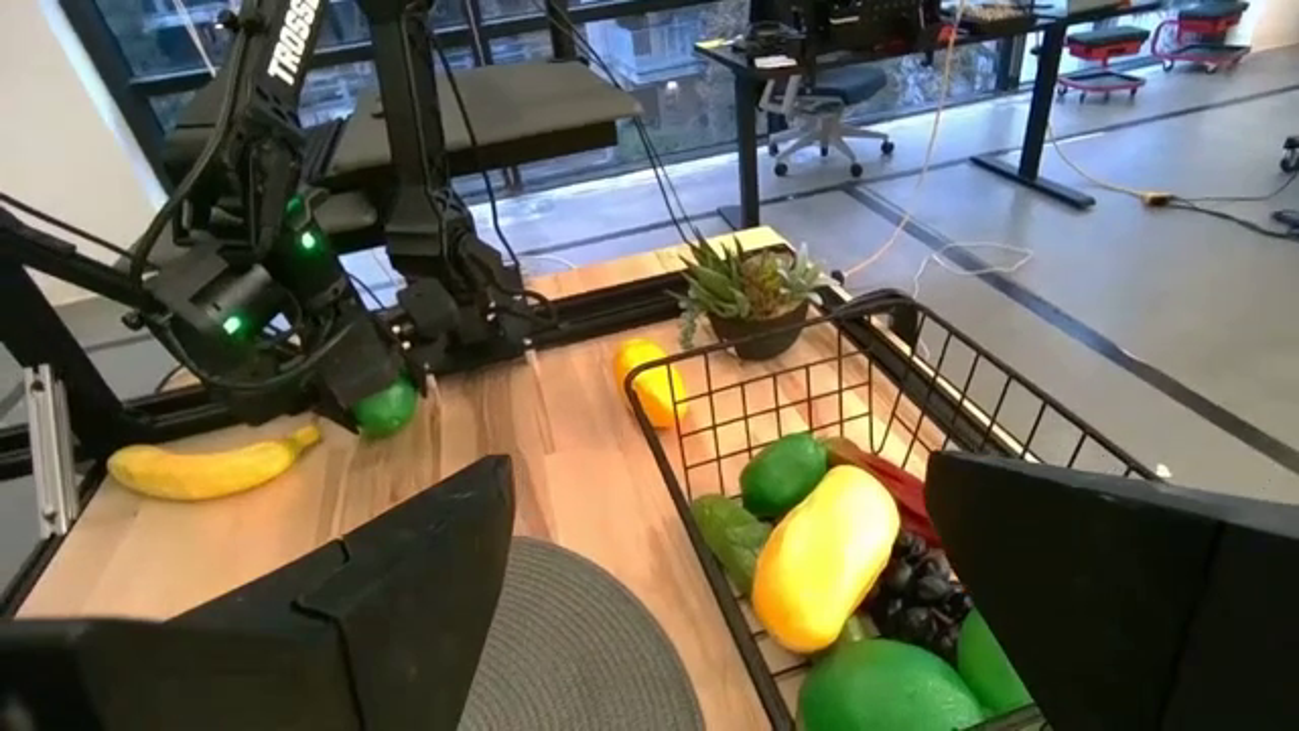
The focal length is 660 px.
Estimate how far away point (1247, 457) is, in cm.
159.8
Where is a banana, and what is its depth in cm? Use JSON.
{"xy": [159, 474], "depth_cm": 56.6}
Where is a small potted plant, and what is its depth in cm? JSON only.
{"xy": [751, 291], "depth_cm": 59.6}
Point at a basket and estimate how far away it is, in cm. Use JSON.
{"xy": [885, 378], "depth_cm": 59.2}
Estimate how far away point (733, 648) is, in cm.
39.5
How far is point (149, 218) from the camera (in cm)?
305.2
